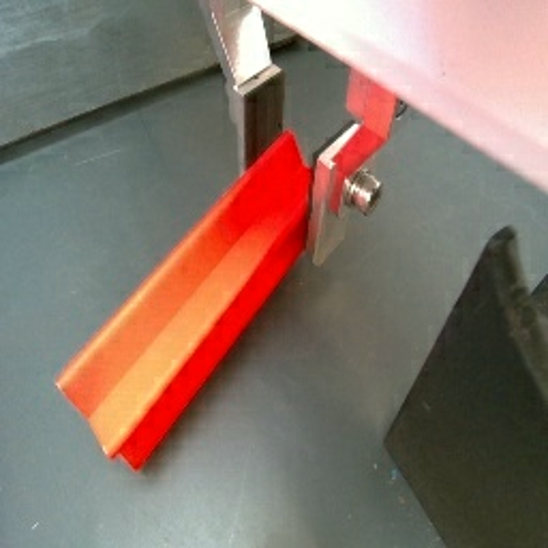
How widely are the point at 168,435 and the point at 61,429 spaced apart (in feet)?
0.131

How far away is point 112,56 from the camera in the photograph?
21.2cm

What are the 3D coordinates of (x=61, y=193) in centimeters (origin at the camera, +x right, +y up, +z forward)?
(-11.5, 3.4, 18.4)

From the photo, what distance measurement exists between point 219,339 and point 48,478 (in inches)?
2.64

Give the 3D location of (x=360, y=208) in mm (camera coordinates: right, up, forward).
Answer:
(34, 19, 123)

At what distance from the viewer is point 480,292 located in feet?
0.201

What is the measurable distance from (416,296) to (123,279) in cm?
13.1

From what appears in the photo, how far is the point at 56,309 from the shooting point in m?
0.147

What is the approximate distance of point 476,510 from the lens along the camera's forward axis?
0.082 metres

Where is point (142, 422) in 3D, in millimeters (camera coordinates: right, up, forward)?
(-41, -36, 108)

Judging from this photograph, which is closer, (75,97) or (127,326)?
(127,326)

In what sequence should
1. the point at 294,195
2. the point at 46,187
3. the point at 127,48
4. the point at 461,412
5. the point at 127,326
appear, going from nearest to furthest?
1. the point at 461,412
2. the point at 127,326
3. the point at 294,195
4. the point at 46,187
5. the point at 127,48

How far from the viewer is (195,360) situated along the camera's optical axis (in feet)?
0.388

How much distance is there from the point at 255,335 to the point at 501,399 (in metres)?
0.089

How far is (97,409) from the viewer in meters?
0.109

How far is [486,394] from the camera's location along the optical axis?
0.067 metres

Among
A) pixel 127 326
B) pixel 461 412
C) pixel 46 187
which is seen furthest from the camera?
pixel 46 187

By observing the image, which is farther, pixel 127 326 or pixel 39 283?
pixel 39 283

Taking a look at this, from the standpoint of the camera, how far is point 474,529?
8.6cm

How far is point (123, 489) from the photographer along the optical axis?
11.1cm

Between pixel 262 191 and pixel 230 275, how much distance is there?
3.1cm

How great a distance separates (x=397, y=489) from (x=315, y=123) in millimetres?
161

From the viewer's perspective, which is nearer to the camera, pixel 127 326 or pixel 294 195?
pixel 127 326
